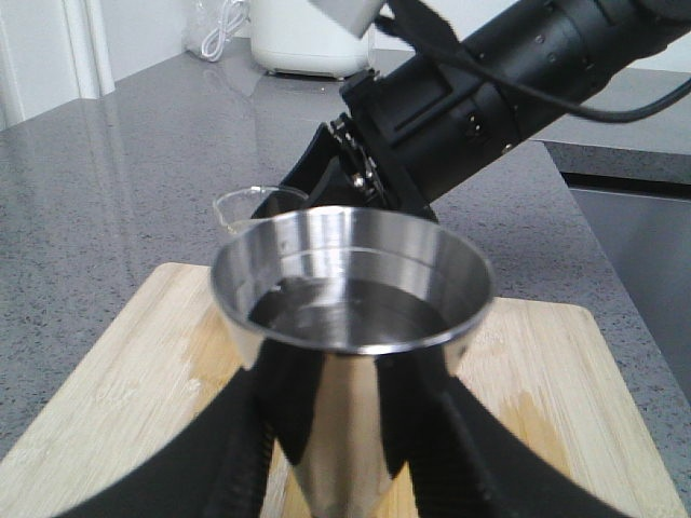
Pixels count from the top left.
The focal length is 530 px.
### distance from camera to the point at (x=157, y=57)? I need it in metres. Answer in JSON.
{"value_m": 0.936}

### the depth at the point at (x=183, y=290)? I need it in metres. Answer in JSON.
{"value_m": 0.329}

### From the camera's point of view, is the point at (x=393, y=328) or the point at (x=590, y=89) farther away? Answer in JSON.
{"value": "point at (x=590, y=89)"}

### How much distance separates the camera from the point at (x=421, y=240)? I need it in metres. Answer in JSON.
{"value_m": 0.106}

### In this photo, does the point at (x=385, y=98) lie less than 0.42 meters from the point the shot was taken from? Answer in JSON.
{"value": true}

